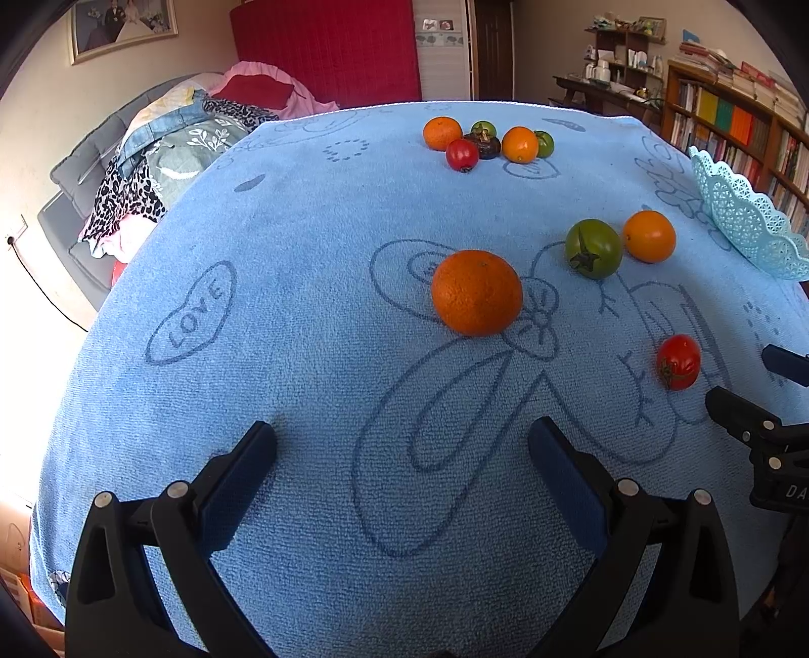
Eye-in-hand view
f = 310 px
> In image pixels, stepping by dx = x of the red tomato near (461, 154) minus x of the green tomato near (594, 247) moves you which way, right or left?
left
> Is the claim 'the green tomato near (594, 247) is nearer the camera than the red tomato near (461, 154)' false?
no
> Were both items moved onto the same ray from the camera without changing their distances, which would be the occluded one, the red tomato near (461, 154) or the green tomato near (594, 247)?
the red tomato
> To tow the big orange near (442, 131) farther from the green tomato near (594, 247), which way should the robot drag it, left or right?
left
